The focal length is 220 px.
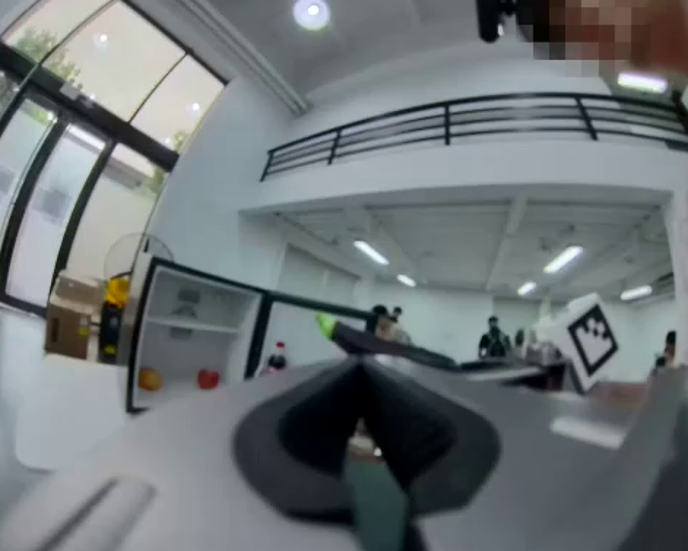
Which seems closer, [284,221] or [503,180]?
[503,180]

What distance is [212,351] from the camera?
84.2cm

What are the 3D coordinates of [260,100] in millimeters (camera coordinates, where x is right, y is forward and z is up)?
(-1600, 3196, 3186)

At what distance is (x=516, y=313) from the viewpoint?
5128 millimetres

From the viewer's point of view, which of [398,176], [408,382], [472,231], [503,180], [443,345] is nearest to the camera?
[408,382]

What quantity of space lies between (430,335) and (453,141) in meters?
5.120

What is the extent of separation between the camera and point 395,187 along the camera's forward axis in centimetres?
192.6

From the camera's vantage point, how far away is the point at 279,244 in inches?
159.01

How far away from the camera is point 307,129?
3355 millimetres

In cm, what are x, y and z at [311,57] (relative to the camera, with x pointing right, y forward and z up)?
(-70.8, 310.7, 424.9)

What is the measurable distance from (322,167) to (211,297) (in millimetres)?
2287

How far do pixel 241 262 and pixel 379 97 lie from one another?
3437mm

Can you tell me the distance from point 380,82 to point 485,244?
3247mm

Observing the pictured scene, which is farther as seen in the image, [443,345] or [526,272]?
[443,345]

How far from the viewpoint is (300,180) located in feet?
8.911

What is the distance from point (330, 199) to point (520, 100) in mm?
2539

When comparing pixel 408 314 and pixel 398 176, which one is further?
pixel 408 314

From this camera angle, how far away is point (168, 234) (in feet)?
8.301

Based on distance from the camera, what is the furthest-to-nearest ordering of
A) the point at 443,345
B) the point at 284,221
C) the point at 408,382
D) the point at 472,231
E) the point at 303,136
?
the point at 443,345 → the point at 284,221 → the point at 303,136 → the point at 472,231 → the point at 408,382

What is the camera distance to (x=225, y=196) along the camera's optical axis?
10.177 ft

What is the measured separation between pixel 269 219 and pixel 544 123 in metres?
4.209

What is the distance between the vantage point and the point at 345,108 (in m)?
3.007

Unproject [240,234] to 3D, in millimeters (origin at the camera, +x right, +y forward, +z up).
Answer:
(-1702, 3389, 639)
